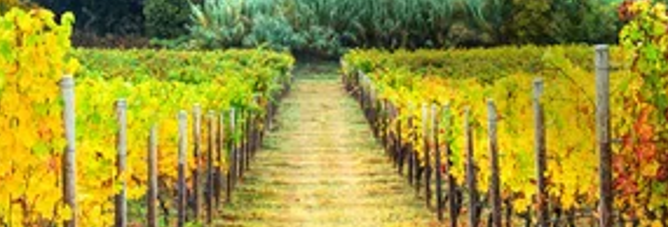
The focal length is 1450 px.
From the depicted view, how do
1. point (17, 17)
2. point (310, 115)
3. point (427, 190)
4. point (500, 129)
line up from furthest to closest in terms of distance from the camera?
point (310, 115), point (427, 190), point (500, 129), point (17, 17)

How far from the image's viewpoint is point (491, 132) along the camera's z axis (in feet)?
39.4

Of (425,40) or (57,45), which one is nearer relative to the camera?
(57,45)

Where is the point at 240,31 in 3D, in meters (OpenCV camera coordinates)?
(-3.67, -3.21, 56.69)

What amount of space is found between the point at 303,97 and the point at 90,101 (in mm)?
34350

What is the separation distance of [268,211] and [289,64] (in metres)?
30.0

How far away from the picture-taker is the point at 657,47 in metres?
9.59

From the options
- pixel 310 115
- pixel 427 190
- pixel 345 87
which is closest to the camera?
pixel 427 190

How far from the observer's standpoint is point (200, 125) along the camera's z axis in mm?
16631

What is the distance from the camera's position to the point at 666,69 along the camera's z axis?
966 centimetres

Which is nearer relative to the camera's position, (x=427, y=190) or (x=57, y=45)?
(x=57, y=45)

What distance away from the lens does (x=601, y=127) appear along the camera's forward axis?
869cm

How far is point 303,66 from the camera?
186 ft

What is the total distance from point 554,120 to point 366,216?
610 centimetres

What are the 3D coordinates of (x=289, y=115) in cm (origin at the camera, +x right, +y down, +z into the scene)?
(-115, 6, 3727)

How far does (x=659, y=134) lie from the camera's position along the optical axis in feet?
31.8

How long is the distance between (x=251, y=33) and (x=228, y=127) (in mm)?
36287

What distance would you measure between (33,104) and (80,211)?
1.46 metres

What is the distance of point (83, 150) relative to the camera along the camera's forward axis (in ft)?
34.9

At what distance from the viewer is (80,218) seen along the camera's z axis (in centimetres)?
1020

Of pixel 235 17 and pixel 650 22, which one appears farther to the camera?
pixel 235 17

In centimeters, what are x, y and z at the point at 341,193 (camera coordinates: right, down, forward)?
(10, 111, 2029)

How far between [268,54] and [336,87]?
11.2ft
